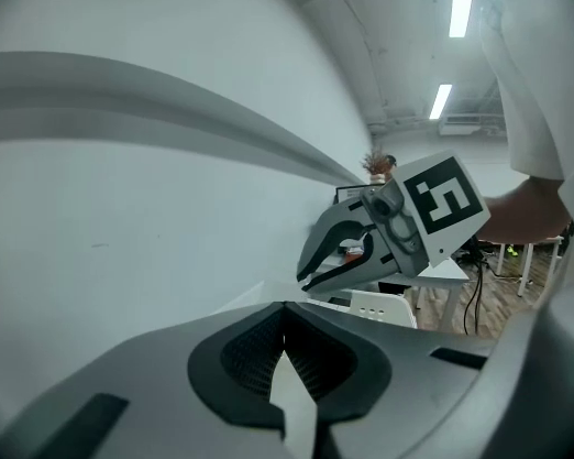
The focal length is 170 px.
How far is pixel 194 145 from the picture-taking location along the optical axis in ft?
1.690

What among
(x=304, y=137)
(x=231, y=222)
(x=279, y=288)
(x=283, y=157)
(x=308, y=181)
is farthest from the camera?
(x=308, y=181)

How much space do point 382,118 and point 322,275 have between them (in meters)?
4.057

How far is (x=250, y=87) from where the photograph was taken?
504 millimetres

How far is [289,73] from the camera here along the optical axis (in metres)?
0.711

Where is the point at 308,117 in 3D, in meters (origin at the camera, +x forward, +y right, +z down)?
(0.879, 0.132, -0.683)

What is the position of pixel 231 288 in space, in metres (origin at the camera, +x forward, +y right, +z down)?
(0.694, -0.243, 0.264)

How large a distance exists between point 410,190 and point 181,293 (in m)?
0.672

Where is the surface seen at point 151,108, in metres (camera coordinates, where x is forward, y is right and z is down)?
(0.365, -0.442, -0.385)

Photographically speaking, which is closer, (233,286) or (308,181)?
(233,286)

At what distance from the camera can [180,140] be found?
0.473 metres

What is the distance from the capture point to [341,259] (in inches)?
44.85

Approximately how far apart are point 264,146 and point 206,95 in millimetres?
435

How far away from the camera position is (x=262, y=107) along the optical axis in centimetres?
56.5

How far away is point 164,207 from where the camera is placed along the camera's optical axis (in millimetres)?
459

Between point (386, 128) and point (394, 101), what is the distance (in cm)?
87.3

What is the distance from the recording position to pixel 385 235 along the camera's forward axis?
0.501 ft

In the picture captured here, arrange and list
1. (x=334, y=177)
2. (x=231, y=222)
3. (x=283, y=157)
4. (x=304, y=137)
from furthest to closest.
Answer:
1. (x=334, y=177)
2. (x=283, y=157)
3. (x=304, y=137)
4. (x=231, y=222)

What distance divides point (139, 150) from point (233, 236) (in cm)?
47.2

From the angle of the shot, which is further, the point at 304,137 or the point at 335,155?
the point at 335,155

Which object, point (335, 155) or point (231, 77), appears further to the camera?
point (335, 155)

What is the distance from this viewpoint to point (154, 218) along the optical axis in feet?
1.432

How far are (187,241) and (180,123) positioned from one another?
0.422 m
